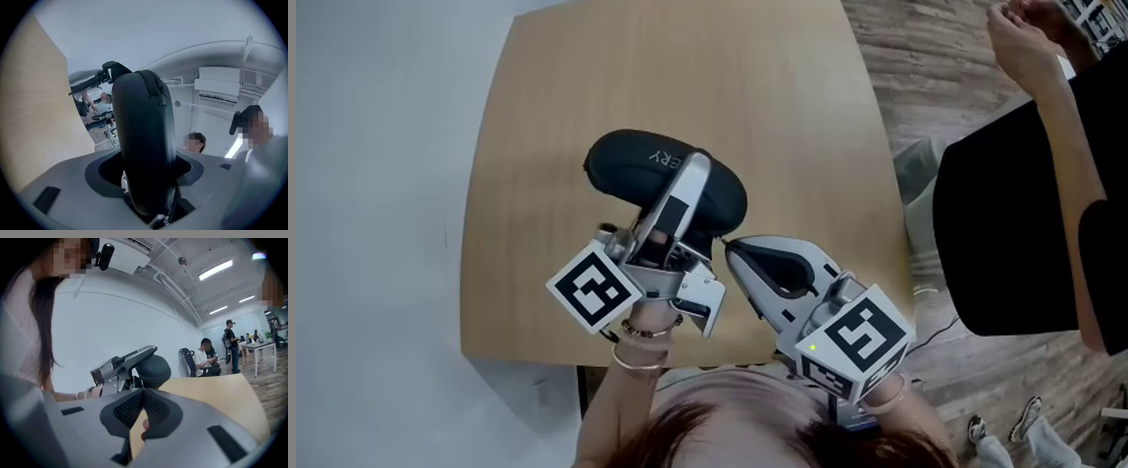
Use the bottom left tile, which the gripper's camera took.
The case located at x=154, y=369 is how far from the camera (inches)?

Maybe 5.6 inches.

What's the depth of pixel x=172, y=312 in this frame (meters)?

Maybe 1.821 meters.

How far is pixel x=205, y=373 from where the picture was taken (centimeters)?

Looks like 96.3 centimeters.

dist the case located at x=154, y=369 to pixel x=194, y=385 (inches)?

Around 26.3 inches, point to point.

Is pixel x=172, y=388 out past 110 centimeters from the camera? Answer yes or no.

no

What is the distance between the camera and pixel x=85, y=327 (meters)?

Looks like 0.554 meters.

